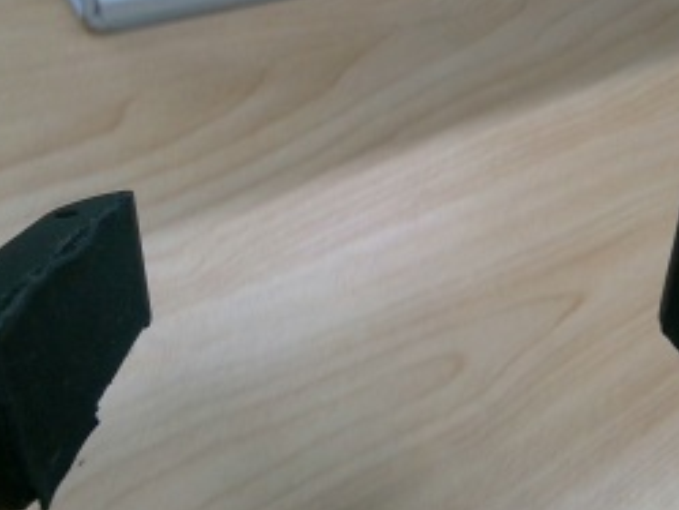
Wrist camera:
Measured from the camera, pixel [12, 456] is 2.7 inches away.
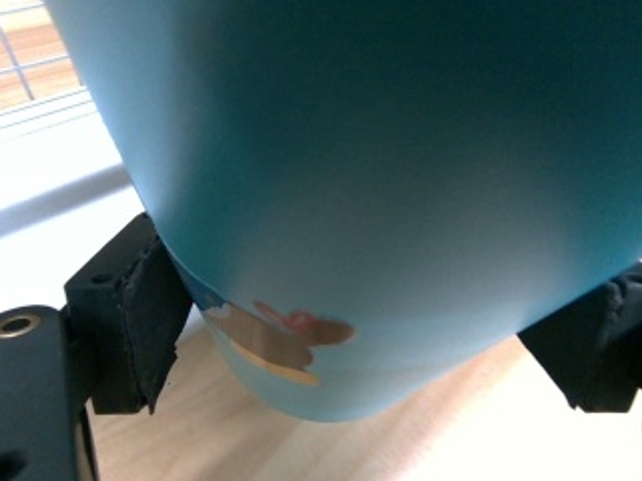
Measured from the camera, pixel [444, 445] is 6.6 inches away.
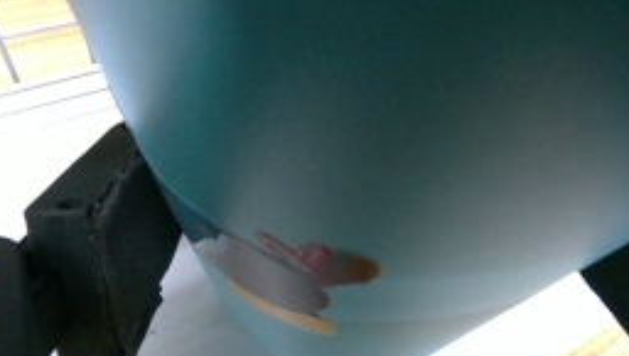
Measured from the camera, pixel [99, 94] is 7.6 inches away.
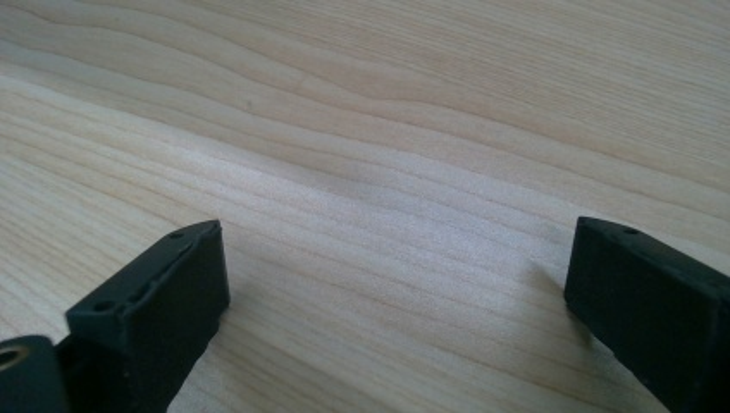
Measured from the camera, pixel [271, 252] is 4.1 inches away.
